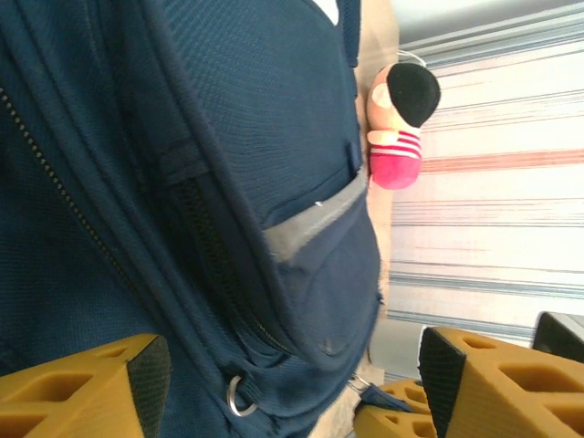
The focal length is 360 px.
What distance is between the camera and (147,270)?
0.304ft

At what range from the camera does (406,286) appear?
679mm

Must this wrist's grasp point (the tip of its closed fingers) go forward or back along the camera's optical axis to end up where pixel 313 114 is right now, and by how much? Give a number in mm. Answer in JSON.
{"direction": "forward", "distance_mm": 91}

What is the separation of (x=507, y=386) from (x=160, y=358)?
0.254 feet

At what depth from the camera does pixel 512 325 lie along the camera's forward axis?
0.585 m

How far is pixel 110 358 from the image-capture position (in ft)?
0.253

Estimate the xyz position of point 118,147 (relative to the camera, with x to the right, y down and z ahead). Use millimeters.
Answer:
(-42, -17, 87)

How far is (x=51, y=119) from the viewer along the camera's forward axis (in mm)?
75

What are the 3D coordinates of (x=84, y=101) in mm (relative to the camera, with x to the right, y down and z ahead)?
(-46, -26, 80)

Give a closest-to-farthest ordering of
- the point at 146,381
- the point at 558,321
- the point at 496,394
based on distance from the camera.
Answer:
1. the point at 496,394
2. the point at 146,381
3. the point at 558,321

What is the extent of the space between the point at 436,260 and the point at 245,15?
63.0 centimetres

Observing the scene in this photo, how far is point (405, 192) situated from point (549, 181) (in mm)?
240

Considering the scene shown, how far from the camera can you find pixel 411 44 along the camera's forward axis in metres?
0.767

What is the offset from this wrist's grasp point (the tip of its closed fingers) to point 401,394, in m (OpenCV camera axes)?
(0.059, 0.059, 0.092)

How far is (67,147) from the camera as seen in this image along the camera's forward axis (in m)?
0.078

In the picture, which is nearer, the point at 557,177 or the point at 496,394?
the point at 496,394

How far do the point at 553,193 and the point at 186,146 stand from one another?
2.278ft

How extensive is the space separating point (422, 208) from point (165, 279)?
67.0 cm

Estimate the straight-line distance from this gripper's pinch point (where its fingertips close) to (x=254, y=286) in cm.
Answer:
1.9

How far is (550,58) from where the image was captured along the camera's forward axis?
2.079 feet

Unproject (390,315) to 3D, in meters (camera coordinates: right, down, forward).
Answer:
(0.196, 0.190, 0.683)

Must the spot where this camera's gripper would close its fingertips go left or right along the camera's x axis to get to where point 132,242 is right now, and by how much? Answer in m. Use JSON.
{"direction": "left", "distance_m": 0.040}

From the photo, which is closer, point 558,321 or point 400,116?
point 558,321

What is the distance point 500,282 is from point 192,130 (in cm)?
66.4

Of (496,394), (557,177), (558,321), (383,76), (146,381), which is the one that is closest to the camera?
(496,394)

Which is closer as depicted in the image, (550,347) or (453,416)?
(453,416)

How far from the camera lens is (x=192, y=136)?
0.083 metres
